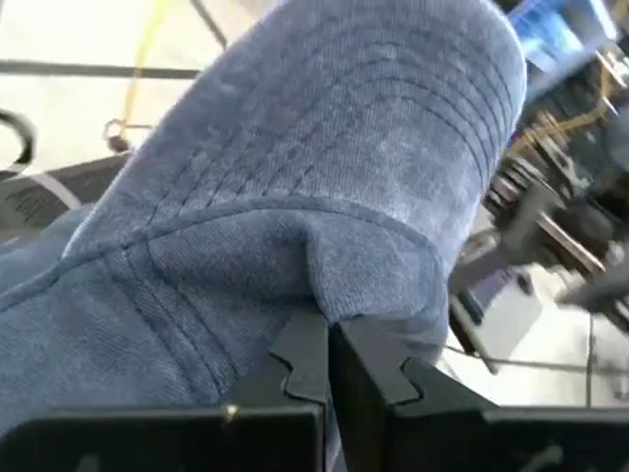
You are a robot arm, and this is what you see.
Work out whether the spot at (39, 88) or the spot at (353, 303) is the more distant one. the spot at (39, 88)
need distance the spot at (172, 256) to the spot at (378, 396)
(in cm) approximately 6.5 centimetres
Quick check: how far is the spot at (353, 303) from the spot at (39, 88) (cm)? approximately 202.8 centimetres
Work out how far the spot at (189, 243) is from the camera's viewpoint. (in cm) approximately 10.6 centimetres
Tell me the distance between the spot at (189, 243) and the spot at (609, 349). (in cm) approximately 558.7 centimetres
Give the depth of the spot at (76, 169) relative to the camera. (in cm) approximately 93.3 centimetres
